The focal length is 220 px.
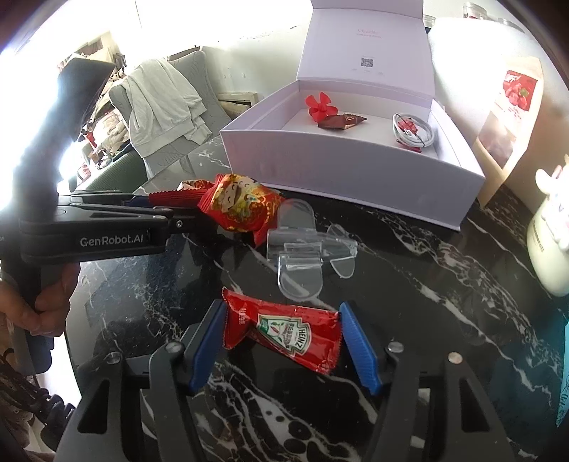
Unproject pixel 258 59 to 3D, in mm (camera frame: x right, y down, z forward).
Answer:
(-95, -710, 605)

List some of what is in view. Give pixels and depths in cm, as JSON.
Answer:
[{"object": "red Heinz ketchup sachet", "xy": [284, 332], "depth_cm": 11.4}, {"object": "open white box", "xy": [355, 177], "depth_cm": 15.7}]

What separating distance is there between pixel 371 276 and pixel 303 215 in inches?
2.43

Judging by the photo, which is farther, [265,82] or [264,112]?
[265,82]

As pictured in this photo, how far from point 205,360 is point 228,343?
0.041 metres

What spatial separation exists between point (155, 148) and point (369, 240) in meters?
0.842

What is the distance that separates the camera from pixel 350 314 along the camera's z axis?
0.100 metres

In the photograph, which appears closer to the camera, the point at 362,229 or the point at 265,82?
the point at 362,229

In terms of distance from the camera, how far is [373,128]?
0.255 m

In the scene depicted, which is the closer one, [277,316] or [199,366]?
[199,366]

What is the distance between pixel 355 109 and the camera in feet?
0.940

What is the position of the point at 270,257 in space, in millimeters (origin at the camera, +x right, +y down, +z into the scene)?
(-9, 8, 147)

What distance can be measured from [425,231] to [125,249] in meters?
0.202

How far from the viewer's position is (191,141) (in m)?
0.759

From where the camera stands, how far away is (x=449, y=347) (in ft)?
0.321

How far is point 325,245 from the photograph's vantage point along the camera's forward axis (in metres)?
0.133

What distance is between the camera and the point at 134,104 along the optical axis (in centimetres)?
54.2

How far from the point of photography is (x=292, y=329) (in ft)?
0.374
